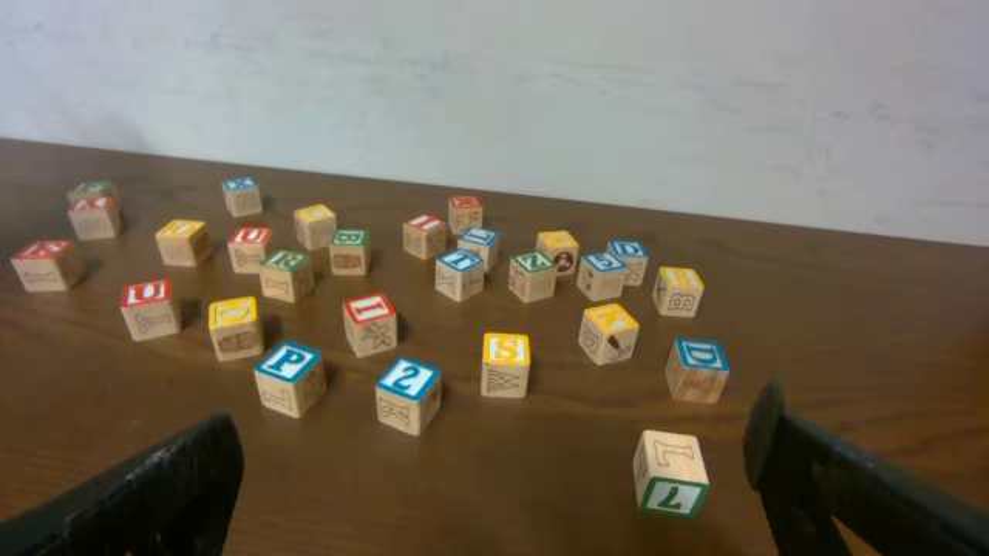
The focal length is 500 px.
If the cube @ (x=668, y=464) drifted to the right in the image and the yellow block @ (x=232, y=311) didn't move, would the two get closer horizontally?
no

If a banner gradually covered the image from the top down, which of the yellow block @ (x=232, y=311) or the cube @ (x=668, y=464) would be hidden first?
the yellow block

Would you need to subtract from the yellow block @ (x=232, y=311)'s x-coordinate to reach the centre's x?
no

